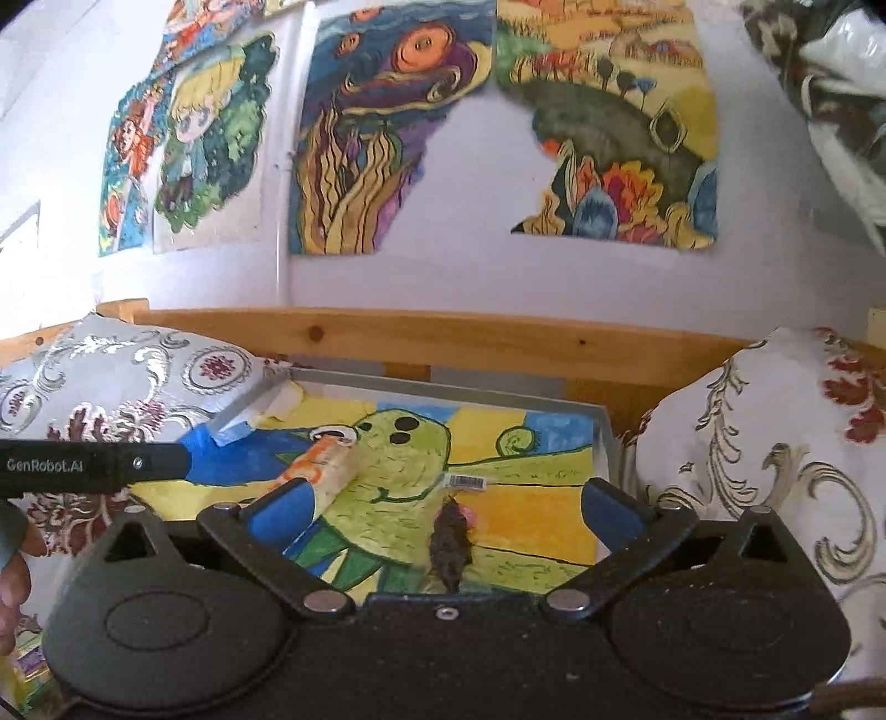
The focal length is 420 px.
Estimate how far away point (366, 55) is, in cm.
41.1
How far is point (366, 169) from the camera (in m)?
0.453
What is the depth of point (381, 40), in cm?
40.0
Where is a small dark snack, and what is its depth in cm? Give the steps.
Position in the image: (452, 546)
Edges: (429, 547), (470, 544)
Span in the image = sqrt((470 - 429)^2 + (547 - 544)^2) = 41 px
Physical span ≈ 2.7 cm
Distance = focal length * physical span / span in the image = 420 * 2.7 / 41 = 27.7 cm
